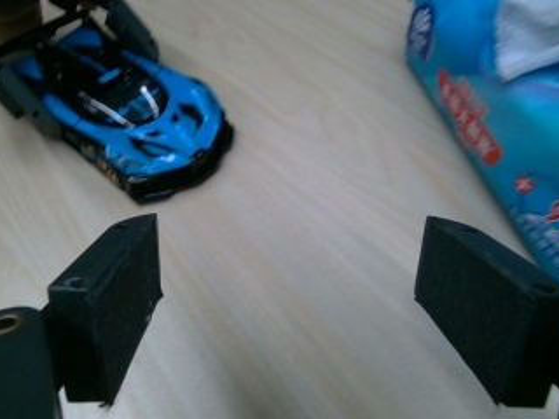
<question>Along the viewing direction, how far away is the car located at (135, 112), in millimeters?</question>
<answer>The car located at (135, 112) appears at a camera distance of 185 mm.</answer>
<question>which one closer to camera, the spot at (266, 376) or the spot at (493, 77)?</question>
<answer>Of the spot at (266, 376) and the spot at (493, 77), nearest the camera position is the spot at (266, 376).</answer>
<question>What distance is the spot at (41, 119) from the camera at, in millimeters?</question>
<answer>The estimated depth of the spot at (41, 119) from the camera is 180 mm.</answer>
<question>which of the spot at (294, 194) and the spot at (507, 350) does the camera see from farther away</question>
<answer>Of the pair the spot at (294, 194) and the spot at (507, 350), the one farther out is the spot at (294, 194).</answer>
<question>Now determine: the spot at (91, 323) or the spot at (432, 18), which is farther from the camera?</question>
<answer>Ranking the spot at (91, 323) and the spot at (432, 18) by depth, the farther comes out as the spot at (432, 18).</answer>
